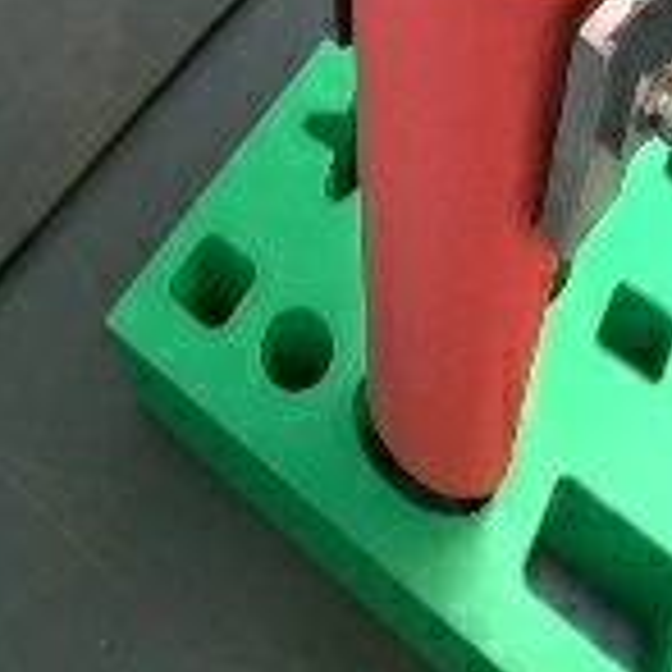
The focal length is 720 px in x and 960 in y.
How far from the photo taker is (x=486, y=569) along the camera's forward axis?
0.24m

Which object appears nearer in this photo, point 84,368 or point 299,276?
point 299,276

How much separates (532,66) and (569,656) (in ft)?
0.53

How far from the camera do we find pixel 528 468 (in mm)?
250

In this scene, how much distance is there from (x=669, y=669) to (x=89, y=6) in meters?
0.33

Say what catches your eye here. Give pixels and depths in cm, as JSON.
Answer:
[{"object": "peg", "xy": [454, 203], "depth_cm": 14.1}, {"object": "green block", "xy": [212, 340], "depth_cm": 27.1}]

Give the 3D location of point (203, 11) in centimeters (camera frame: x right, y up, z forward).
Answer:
(-7.3, 13.5, 39.3)

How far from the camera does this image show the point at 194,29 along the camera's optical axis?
39.0cm

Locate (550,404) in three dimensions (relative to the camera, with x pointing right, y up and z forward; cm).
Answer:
(7.9, -1.9, 25.9)

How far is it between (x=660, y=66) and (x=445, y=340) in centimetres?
7.7

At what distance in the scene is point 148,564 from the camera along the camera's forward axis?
0.956 feet

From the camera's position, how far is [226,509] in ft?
0.98

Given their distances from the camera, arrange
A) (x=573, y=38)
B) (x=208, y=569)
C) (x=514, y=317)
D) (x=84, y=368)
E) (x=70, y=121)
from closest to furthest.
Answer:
(x=573, y=38), (x=514, y=317), (x=208, y=569), (x=84, y=368), (x=70, y=121)

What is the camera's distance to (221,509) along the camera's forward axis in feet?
0.98

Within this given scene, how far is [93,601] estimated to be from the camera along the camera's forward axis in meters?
0.29

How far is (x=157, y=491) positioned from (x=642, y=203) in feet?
0.72

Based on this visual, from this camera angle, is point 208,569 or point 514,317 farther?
point 208,569

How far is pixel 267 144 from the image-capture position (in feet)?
1.00
